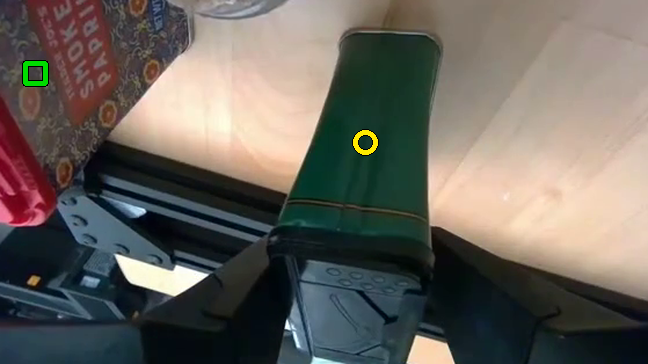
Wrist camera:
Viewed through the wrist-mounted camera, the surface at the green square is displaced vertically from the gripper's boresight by 5.0 centimetres up.
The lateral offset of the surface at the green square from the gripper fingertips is 6.3 centimetres to the left.
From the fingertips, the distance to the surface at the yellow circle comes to 3.5 centimetres.
